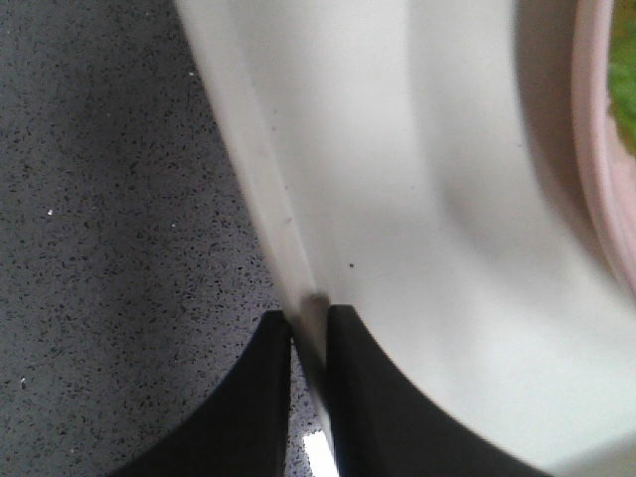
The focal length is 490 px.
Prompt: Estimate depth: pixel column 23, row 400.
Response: 24.8 cm

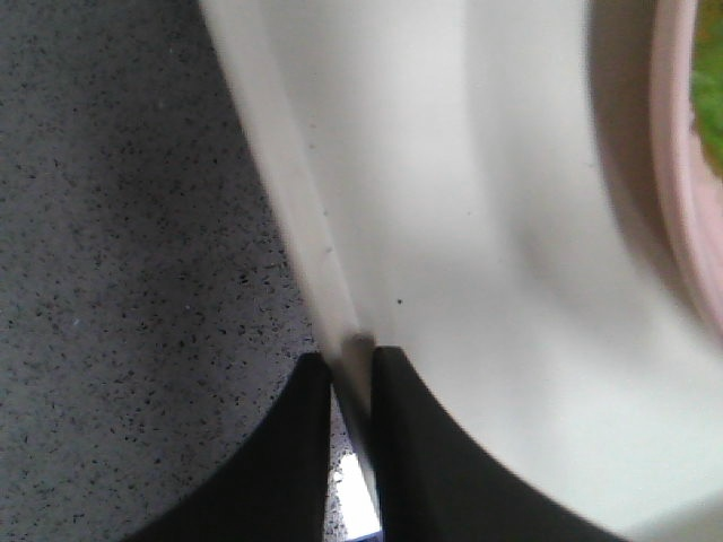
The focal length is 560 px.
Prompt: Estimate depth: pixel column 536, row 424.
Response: 14.2 cm

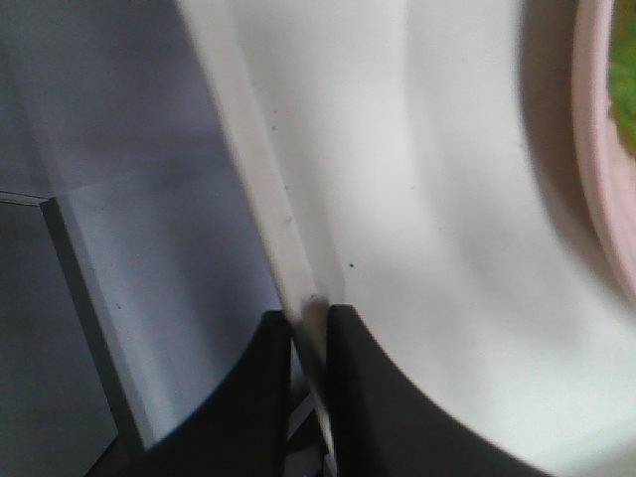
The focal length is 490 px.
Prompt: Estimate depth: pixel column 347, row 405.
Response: 9.1 cm

